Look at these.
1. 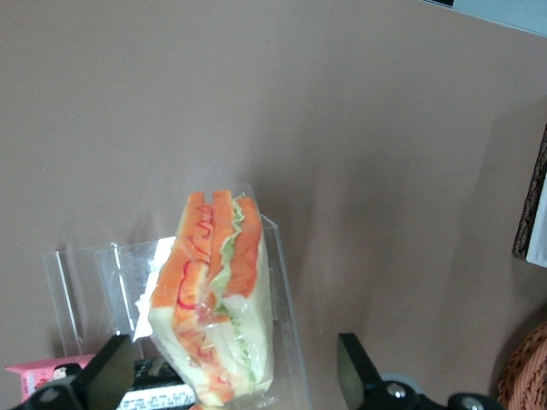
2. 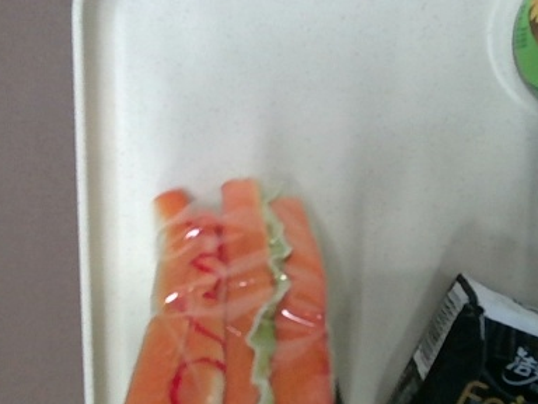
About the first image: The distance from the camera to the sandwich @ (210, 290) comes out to 16.2 cm.
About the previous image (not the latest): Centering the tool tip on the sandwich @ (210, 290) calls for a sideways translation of 1.3 cm to the left.
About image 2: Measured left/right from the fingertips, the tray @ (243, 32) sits 0.2 cm to the left.
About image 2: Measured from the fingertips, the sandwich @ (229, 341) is 3.3 cm away.
